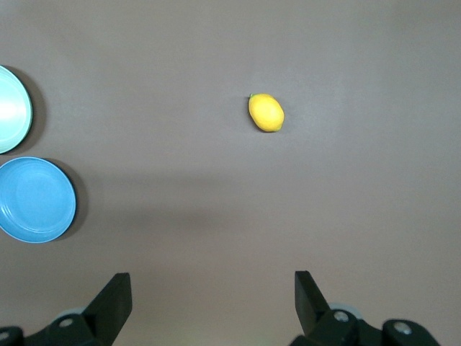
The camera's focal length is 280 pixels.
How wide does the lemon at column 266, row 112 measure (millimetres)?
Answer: Close to 68 mm.
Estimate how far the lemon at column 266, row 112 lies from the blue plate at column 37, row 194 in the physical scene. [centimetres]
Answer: About 55.6 cm.
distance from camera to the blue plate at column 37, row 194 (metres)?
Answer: It's about 0.644 m away.
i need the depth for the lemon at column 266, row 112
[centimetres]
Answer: 55.4 cm.
